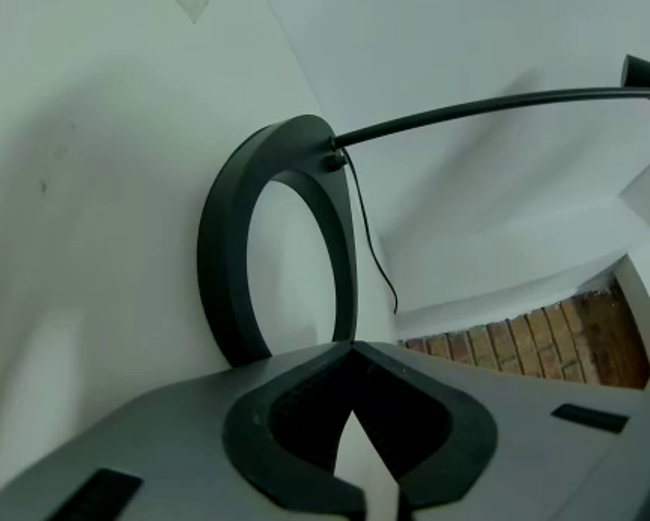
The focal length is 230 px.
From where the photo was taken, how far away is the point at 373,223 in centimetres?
41.3

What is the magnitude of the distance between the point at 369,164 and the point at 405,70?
0.138m

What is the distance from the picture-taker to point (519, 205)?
35.5 centimetres

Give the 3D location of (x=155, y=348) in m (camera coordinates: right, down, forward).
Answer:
(-0.048, 0.026, 0.056)

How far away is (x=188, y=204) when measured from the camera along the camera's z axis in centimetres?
7.2

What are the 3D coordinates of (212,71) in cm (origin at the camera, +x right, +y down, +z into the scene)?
(-5.6, -8.7, 8.0)

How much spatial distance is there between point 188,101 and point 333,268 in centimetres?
13.3

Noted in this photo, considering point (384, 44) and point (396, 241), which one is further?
point (396, 241)

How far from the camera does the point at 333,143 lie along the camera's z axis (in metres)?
0.162

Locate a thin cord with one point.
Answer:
[370, 244]

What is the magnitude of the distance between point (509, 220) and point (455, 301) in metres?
0.218

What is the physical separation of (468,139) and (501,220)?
241 mm

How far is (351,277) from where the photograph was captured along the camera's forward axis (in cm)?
16.9

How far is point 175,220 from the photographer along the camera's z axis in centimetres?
6.7

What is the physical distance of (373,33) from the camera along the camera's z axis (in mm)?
161

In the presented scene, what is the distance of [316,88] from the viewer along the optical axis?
21.7 centimetres

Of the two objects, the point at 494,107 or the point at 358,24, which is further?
the point at 358,24

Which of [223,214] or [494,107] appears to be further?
[494,107]
